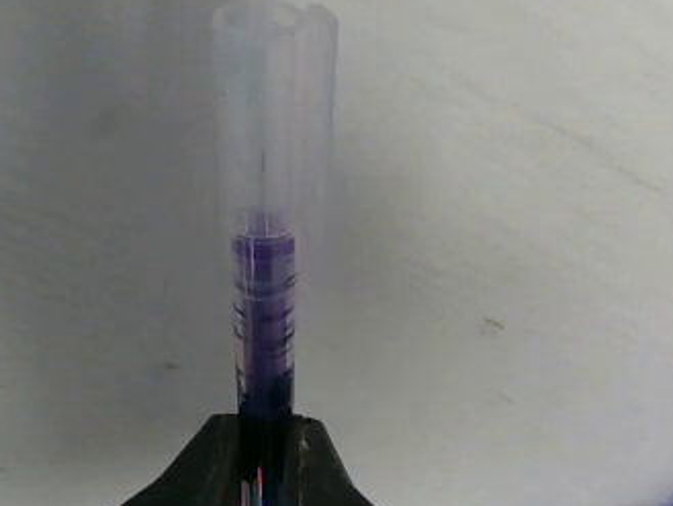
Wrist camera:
Comparing how far point (604, 134) and point (64, 148) are from the camera, the farther is point (604, 134).
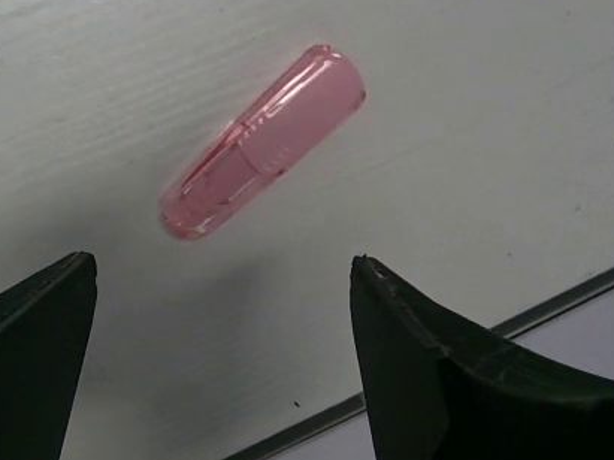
Comparing how far point (90, 356) and point (495, 459) are from the camera, the farther is point (90, 356).
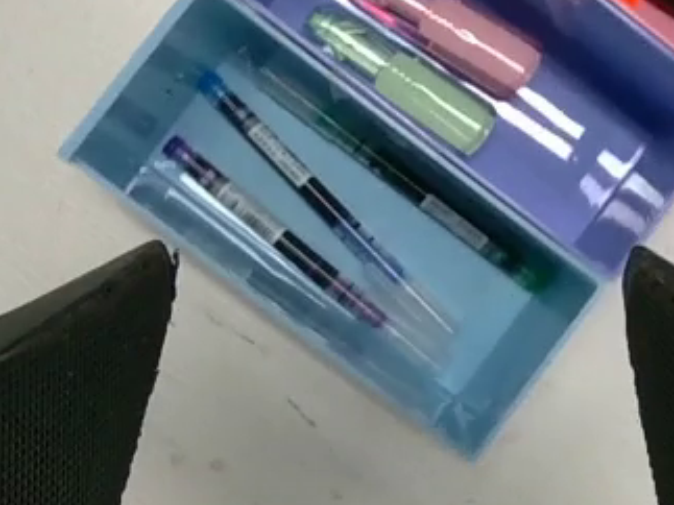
Comparing how far point (591, 74) and point (13, 412) are from the camera, the farther is point (591, 74).
